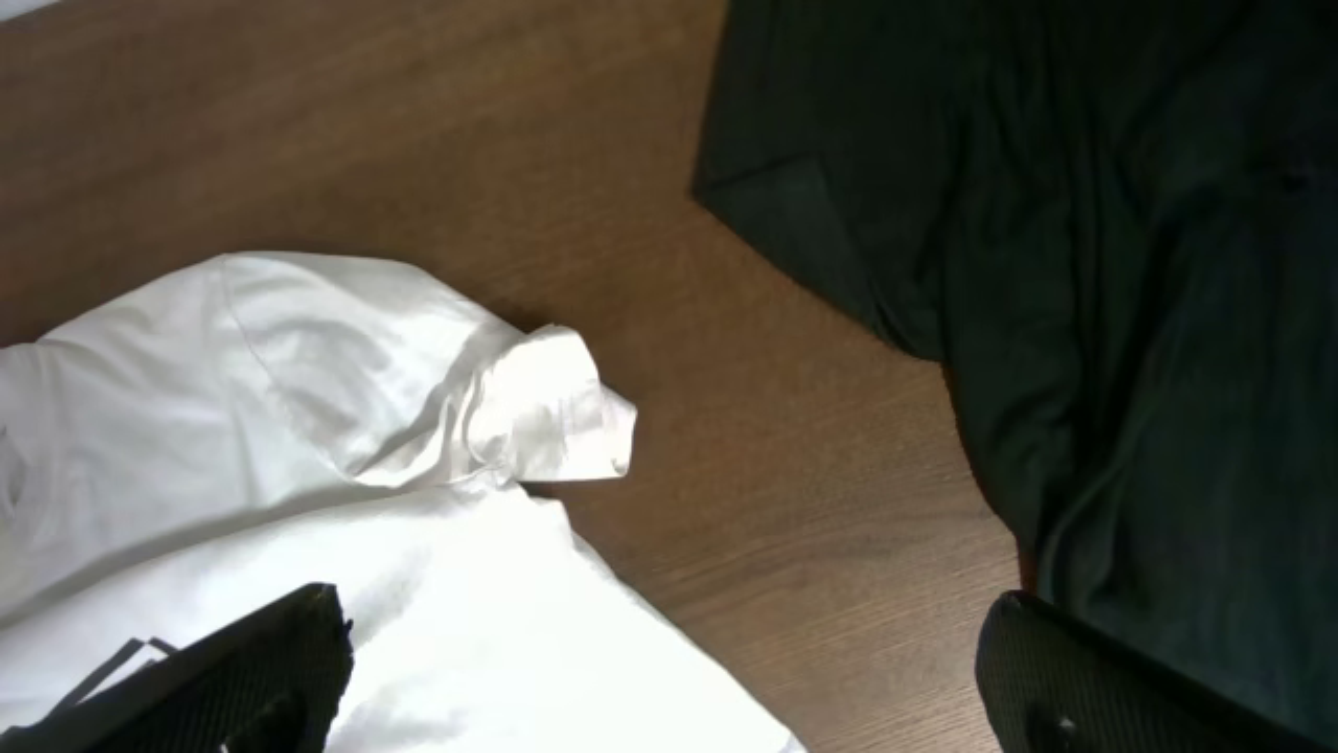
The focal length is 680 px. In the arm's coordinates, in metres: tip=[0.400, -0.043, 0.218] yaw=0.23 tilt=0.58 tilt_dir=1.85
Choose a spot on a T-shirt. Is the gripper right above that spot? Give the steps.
T-shirt: at (285, 421)
Going straight down, the gripper lands at: (680, 521)
Error right in the picture ≈ -0.195 m
Error up in the picture ≈ 0.047 m
Picture right, in the arm's axes = (cos(yaw), sin(yaw)) = (cos(0.23), sin(0.23)) = (0.974, 0.228)
Picture up, in the arm's axes = (-sin(yaw), cos(yaw)) = (-0.228, 0.974)
Move = error right × picture right + error up × picture up = -0.195 × (0.974, 0.228) + 0.047 × (-0.228, 0.974) = (-0.201, 0.001) m
Goal = tip + move = (0.400, -0.043) + (-0.201, 0.001) = (0.199, -0.042) m
Distance to move = √((-0.201)² + 0.001²) = 0.201 m
Lined up (within 0.02 m)? 0.201 ≥ 0.02, so no
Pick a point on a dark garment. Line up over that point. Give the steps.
Dark garment: at (1033, 170)
Going straight down, the gripper lands at: (680, 521)
Error right in the picture ≈ 0.169 m
Error up in the picture ≈ 0.167 m
Picture right, in the arm's axes = (cos(yaw), sin(yaw)) = (cos(0.23), sin(0.23)) = (0.974, 0.228)
Picture up, in the arm's axes = (-sin(yaw), cos(yaw)) = (-0.228, 0.974)
Move = error right × picture right + error up × picture up = 0.169 × (0.974, 0.228) + 0.167 × (-0.228, 0.974) = (0.127, 0.201) m
Goal = tip + move = (0.400, -0.043) + (0.127, 0.201) = (0.527, 0.158) m
Distance to move = √(0.127² + 0.201²) = 0.238 m
Lined up already (within 0.02 m)? 0.238 ≥ 0.02, so no
